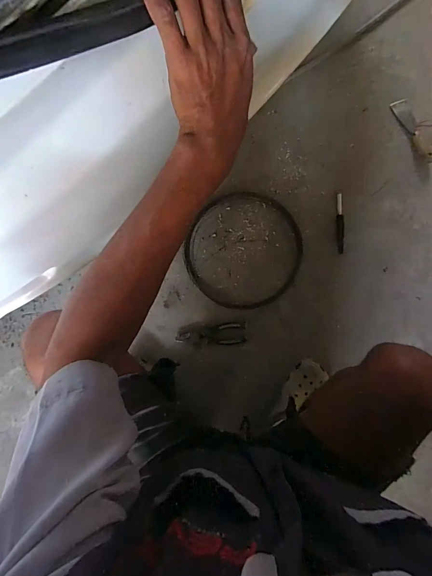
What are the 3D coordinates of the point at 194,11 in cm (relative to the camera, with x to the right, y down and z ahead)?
(-1.7, -21.7, 24.3)

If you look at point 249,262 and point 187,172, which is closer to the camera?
point 187,172

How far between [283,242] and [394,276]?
289 mm

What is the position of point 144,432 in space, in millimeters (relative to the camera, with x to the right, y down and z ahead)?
(-100, 203, 434)

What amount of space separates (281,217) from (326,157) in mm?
206

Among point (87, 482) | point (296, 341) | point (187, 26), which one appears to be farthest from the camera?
point (296, 341)

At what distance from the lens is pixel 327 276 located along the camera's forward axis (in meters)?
0.770

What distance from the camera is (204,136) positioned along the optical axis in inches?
10.75

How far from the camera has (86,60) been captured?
0.856ft

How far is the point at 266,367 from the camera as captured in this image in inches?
28.60

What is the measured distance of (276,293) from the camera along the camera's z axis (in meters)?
0.766

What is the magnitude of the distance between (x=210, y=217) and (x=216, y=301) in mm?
217

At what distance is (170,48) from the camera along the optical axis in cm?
25.1

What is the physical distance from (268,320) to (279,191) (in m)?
0.330

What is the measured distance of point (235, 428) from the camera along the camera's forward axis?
686mm

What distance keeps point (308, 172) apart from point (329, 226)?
152 millimetres

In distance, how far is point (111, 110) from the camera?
0.945 ft

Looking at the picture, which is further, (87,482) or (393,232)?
(393,232)

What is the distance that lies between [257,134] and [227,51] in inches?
22.89

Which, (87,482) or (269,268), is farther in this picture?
(269,268)

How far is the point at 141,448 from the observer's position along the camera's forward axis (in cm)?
42.3

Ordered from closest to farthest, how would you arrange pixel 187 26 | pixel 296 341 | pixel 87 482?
pixel 87 482
pixel 187 26
pixel 296 341

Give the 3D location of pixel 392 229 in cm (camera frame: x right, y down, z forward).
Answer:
(44.6, -14.8, 77.9)
